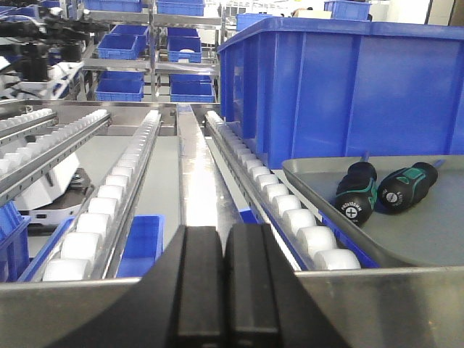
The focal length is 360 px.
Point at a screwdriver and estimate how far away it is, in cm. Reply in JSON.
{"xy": [403, 188], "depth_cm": 28.3}
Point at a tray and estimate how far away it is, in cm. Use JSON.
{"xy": [424, 235], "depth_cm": 25.7}
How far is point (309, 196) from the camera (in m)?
0.327
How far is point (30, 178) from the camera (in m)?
0.484
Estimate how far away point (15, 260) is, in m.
1.064
